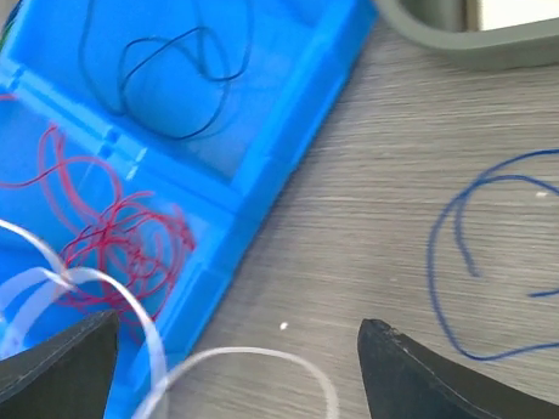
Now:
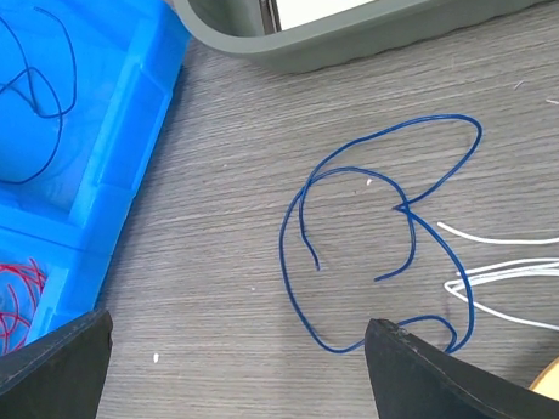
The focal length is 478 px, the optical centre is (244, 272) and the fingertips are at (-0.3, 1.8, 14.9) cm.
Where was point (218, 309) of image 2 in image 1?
[354, 292]
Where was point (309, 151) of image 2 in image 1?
[480, 152]
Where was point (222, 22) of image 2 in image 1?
[414, 9]
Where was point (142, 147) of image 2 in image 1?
[309, 125]
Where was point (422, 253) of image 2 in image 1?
out of view
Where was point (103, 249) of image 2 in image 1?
[255, 217]
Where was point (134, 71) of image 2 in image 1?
[318, 50]
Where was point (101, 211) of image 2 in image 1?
[262, 182]
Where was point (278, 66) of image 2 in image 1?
[468, 62]
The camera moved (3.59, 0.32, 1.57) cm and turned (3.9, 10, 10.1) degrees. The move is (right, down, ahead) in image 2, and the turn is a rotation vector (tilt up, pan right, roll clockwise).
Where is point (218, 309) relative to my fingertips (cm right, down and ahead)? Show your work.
Match in image 1: (354, 292)
Lens distortion: small
Corrected for the turn = (354, 292) rotated by (-3.9, -10, -10.1) degrees = (274, 312)
Shift in x = 274 − 218 = 56 px
Pixels from centre = 274 − 244 = 30 px
Depth = (focal length × move right − pixels from centre × move ahead) ÷ shift = (478 × 3.59 − 30 × 1.57) ÷ 56 = (1716.02 − 47.1) ÷ 56 = 1668.92 ÷ 56 = 29.8 cm
Right of the camera = (x − centre x) × depth ÷ focal length = (218 − 244) × 29.8 ÷ 478 = -1.6 cm
Down from the camera = (y − centre y) × depth ÷ focal length = (309 − 272) × 29.8 ÷ 478 = 2.3 cm
From the fingertips = (right, down, depth) − fingertips = (-1.6, 2.3, 29.8) − (-0.3, 1.8, 14.9) = (-1.3, 0.5, 14.9) cm
Is that point where the fingertips would close? no
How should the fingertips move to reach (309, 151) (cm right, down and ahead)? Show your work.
Match in image 1: (480, 152)
Lens distortion: small
Corrected for the turn = (480, 152) rotated by (-3.9, -10, -10.1) degrees = (362, 163)
Shift in x = 362 − 309 = 53 px
Pixels from centre = 362 − 244 = 118 px
Depth = (focal length × move right − pixels from centre × move ahead) ÷ shift = (478 × 3.59 − 118 × 1.57) ÷ 53 = (1716.02 − 185.26) ÷ 53 = 1530.76 ÷ 53 = 28.9 cm
Right of the camera = (x − centre x) × depth ÷ focal length = (309 − 244) × 28.9 ÷ 478 = 3.9 cm
Down from the camera = (y − centre y) × depth ÷ focal length = (151 − 272) × 28.9 ÷ 478 = -7.3 cm
From the fingertips = (right, down, depth) − fingertips = (3.9, -7.3, 28.9) − (-0.3, 1.8, 14.9) = (4.2, -9.1, 14.0) cm
Is that point where the fingertips would close? no
